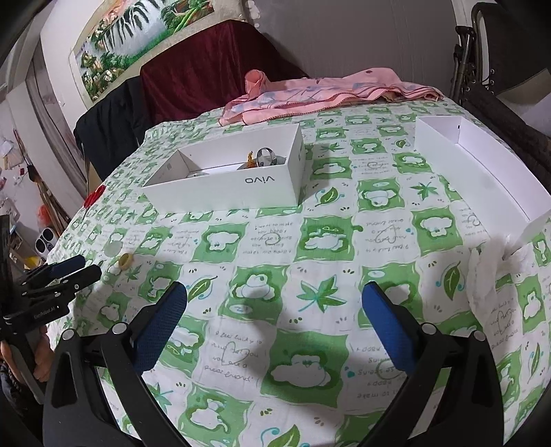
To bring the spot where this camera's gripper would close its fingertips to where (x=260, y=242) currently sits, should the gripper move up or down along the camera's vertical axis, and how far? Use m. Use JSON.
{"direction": "up", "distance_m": 0.022}

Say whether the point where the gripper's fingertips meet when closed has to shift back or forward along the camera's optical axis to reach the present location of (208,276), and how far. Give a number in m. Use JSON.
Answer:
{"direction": "forward", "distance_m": 0.033}

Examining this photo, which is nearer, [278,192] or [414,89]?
[278,192]

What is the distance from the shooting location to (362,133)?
0.261 metres

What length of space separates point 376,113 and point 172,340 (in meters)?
0.423

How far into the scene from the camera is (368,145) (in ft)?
0.771

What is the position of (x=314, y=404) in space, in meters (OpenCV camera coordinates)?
(0.022, 0.096, 0.082)

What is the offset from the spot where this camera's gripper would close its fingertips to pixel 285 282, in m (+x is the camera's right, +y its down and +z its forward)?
(0.007, 0.003, 0.012)

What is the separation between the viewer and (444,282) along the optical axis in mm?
104

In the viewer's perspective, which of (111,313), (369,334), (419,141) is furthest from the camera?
(419,141)

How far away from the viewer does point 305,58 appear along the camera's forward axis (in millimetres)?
573

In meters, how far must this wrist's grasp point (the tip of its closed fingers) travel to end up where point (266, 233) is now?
0.057

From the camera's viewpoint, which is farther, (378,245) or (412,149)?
(412,149)

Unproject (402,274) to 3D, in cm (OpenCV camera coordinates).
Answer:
(8.6, 3.3, 11.9)

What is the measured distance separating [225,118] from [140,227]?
0.304m

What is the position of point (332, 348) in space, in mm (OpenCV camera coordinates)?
(34, 70, 103)

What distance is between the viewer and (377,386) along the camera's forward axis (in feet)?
0.258

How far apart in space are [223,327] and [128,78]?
1113 mm

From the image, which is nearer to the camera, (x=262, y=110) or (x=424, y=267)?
(x=424, y=267)

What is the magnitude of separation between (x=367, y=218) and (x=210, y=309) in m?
0.140

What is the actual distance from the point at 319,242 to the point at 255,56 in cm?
62.8

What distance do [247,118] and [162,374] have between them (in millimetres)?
419

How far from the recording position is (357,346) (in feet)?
0.325

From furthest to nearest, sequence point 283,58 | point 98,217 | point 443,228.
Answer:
1. point 283,58
2. point 98,217
3. point 443,228

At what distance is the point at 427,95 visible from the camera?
0.329 meters

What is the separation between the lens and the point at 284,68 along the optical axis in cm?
59.2

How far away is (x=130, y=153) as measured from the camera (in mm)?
809
